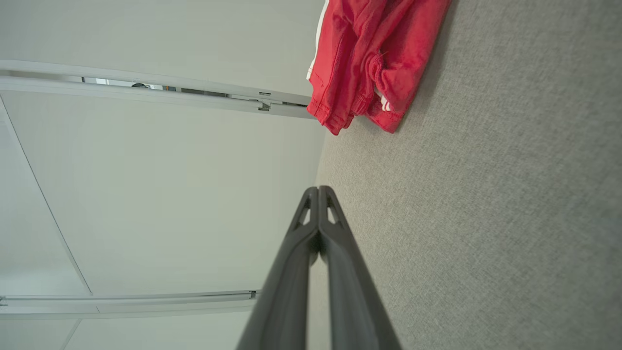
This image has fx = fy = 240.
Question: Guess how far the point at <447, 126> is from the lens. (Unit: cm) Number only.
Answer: 17.7

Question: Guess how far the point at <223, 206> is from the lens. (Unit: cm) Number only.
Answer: 73.4

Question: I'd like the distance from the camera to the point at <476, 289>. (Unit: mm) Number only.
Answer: 150

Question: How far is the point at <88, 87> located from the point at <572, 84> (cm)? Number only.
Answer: 77.1

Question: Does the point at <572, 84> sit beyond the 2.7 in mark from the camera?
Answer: Yes.

